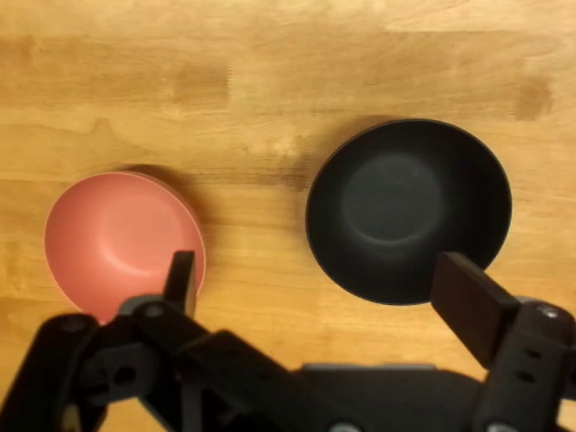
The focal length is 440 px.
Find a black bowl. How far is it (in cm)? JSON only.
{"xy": [411, 196], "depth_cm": 44.5}
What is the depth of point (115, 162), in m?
0.49
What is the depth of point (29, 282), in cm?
55.7
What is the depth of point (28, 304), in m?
0.57
